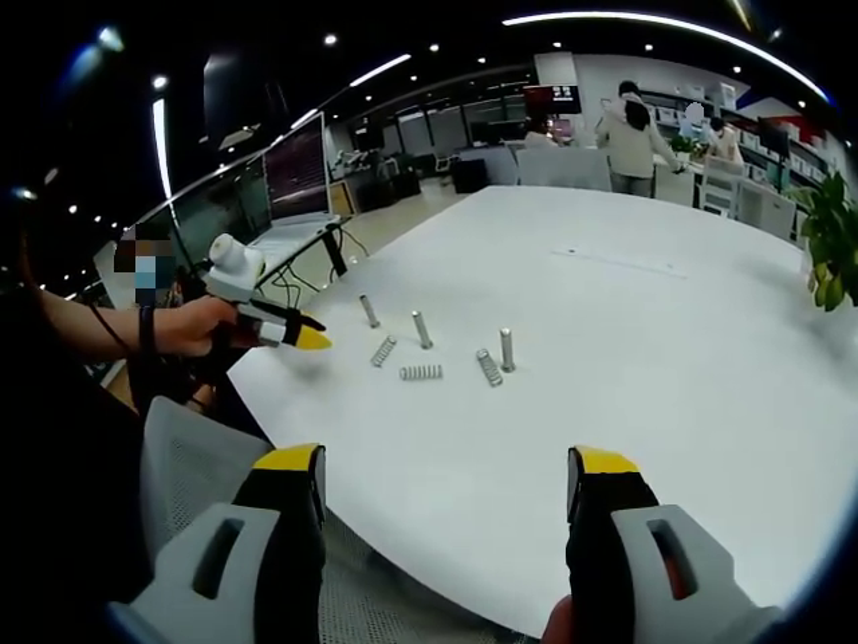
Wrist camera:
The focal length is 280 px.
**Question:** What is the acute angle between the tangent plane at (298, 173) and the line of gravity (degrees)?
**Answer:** 13

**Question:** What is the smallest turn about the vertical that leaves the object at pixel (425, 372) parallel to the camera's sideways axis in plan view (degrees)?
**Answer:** 11

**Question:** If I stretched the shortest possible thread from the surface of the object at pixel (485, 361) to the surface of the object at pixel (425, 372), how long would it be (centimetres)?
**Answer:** 4.5

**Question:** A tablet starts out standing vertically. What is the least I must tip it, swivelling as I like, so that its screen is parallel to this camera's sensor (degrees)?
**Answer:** 36

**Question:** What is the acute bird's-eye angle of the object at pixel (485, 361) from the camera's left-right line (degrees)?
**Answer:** 78

